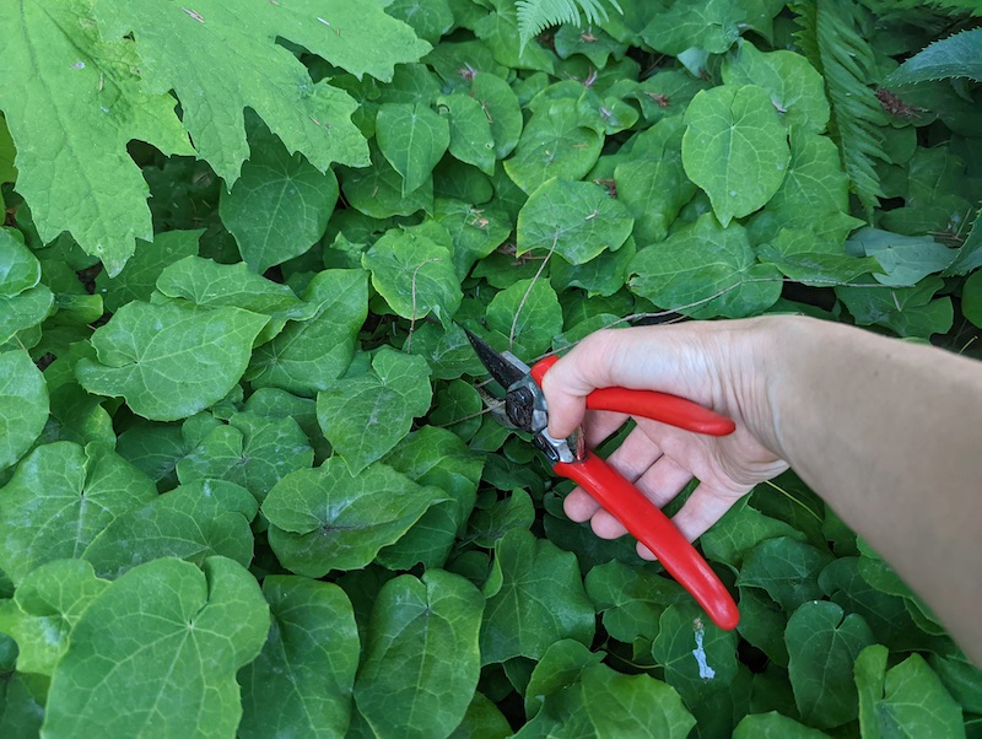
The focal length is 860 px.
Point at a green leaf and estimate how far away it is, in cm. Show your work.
Location: (158, 638)
Edges: (43, 729), (259, 592)
Size in the image = √((259 − 43)² + (729 − 592)²) = 256 px
True size ≈ 11.8 cm
Depth = focal length × true size / size in the image = 860 × 11.8 / 256 = 39.6 cm
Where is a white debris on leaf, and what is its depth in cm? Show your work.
Location: (701, 652)
Edges: (695, 619), (706, 679)
Size in the image = √((706 − 695)² + (679 − 619)²) = 61 px
True size ≈ 3.3 cm
Depth = focal length × true size / size in the image = 860 × 3.3 / 61 = 46.5 cm
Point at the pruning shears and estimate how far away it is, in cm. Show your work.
Location: (609, 479)
Edges: (464, 329), (739, 619)
Size in the image = √((739 − 464)² + (619 − 329)²) = 400 px
True size ≈ 22.3 cm
Depth = focal length × true size / size in the image = 860 × 22.3 / 400 = 47.9 cm
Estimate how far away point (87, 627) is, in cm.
39.5
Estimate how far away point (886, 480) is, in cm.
33.8
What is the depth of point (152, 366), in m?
0.518
